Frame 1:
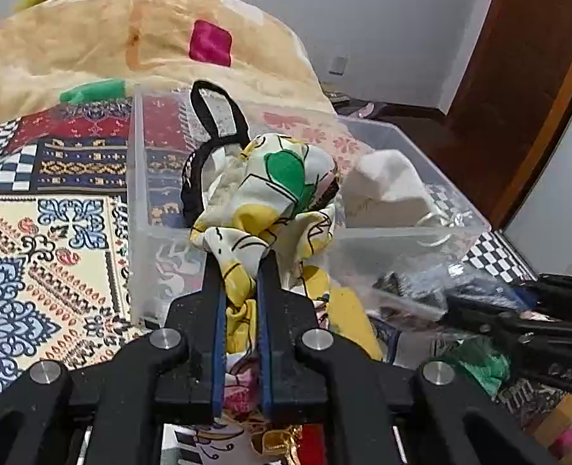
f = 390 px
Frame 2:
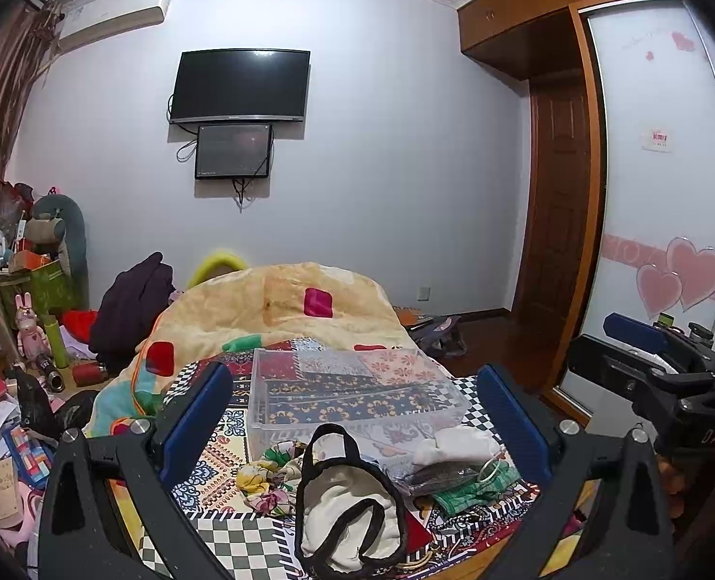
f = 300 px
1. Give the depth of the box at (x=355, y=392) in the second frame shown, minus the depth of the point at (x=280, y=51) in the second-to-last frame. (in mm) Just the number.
-306
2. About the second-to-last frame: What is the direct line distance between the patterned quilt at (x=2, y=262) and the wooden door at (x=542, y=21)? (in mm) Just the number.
2261
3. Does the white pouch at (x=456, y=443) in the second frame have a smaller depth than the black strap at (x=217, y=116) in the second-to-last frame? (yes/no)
yes
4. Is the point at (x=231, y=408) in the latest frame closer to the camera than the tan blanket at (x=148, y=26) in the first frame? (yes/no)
yes
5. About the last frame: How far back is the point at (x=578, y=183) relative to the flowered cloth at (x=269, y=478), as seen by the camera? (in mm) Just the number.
1253
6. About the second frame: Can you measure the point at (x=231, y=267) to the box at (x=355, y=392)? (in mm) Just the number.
1289
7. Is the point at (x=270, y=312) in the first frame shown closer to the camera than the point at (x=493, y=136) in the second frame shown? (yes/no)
yes
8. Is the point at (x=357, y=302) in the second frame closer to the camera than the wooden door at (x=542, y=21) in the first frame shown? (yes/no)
yes
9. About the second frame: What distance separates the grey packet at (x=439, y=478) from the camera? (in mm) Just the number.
233
